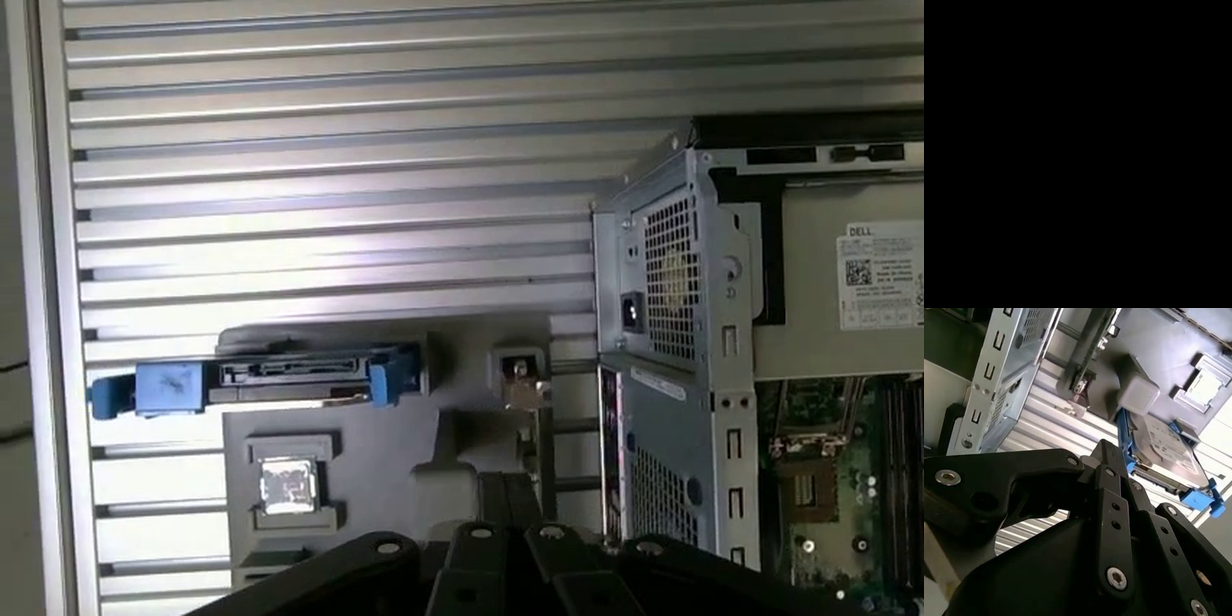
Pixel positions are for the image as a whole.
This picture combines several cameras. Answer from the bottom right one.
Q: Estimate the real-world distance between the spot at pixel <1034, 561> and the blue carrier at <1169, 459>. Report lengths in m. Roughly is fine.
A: Around 0.22 m.
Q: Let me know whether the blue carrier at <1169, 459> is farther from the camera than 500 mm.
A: No.
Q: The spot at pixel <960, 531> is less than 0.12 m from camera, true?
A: Yes.
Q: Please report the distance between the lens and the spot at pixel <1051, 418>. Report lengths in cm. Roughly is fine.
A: Around 38 cm.
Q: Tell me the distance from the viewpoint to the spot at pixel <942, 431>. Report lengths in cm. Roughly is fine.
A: Around 21 cm.
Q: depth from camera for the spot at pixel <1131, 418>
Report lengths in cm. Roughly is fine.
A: Around 30 cm.
